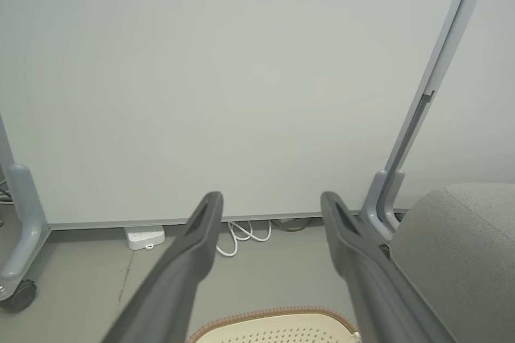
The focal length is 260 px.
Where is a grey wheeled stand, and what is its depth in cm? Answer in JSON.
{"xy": [13, 293], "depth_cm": 48.1}
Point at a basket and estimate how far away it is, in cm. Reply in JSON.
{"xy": [289, 342], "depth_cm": 48.8}
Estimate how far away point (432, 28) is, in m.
0.64
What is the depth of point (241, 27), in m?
0.52
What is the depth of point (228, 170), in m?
0.69
